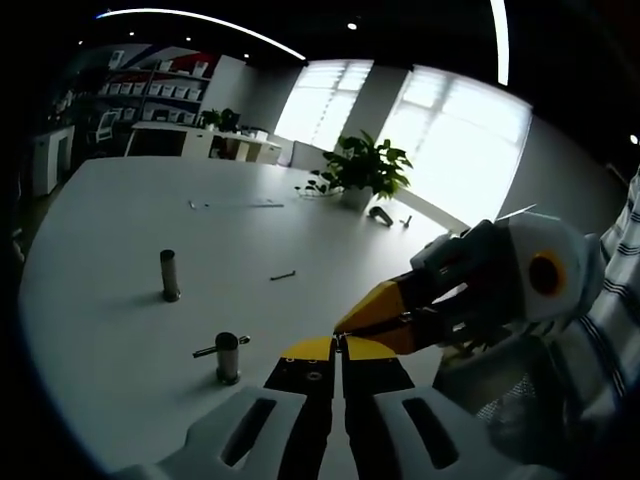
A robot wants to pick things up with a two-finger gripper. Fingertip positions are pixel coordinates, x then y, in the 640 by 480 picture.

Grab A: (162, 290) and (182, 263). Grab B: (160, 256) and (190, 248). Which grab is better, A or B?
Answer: A

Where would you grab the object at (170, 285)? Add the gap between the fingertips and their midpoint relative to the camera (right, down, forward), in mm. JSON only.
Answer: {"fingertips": [[160, 288], [177, 262]], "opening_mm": 54, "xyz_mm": [-199, 35, 194]}

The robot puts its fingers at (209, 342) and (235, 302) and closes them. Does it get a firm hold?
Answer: No

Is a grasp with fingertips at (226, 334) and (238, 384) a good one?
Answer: Yes

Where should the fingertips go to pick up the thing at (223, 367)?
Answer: [[205, 346], [244, 376]]

